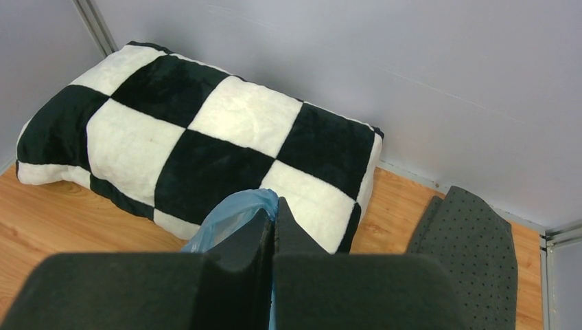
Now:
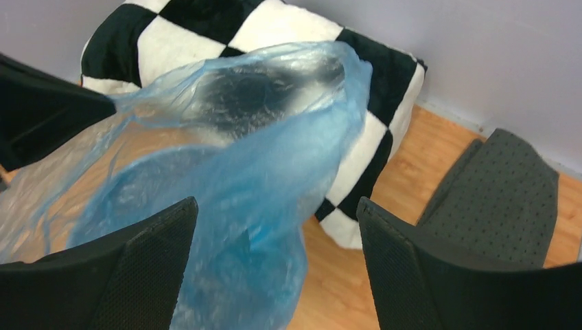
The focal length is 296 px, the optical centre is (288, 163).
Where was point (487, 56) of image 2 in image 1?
[435, 124]
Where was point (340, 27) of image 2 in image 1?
[300, 103]
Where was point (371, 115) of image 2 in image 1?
[338, 191]
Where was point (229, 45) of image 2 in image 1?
[189, 127]
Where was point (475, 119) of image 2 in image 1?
[431, 176]
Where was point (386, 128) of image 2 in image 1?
[354, 201]
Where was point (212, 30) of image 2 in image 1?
[169, 113]
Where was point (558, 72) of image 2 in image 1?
[496, 137]
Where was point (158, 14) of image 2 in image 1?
[110, 97]
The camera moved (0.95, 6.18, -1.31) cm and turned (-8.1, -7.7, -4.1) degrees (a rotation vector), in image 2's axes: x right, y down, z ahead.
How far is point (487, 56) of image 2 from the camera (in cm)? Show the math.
Same point in image 1: (435, 124)
Lens distortion: small
Without the rotation = (435, 124) rotated by (8.1, 7.7, 4.1) degrees = (498, 89)
Disparity in y = 89 - 56 = 33 px
Pixels from centre = 89 - 163 = -74 px
Depth = (focal length · move down - pixels from centre · move ahead) / disparity = (296 · 6.18 - (-74) · (-1.31)) / 33 = (1829.28 - 96.94) / 33 = 1732.34 / 33 = 52.5 cm
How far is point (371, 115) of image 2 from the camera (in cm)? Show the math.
Same point in image 1: (338, 191)
Lens distortion: small
Without the rotation = (338, 191) rotated by (8.1, 7.7, 4.1) degrees = (379, 154)
Disparity in y = 154 - 115 = 39 px
Pixels from centre = 154 - 163 = -9 px
Depth = (focal length · move down - pixels from centre · move ahead) / disparity = (296 · 6.18 - (-9) · (-1.31)) / 39 = (1829.28 - 11.79) / 39 = 1817.49 / 39 = 46.6 cm
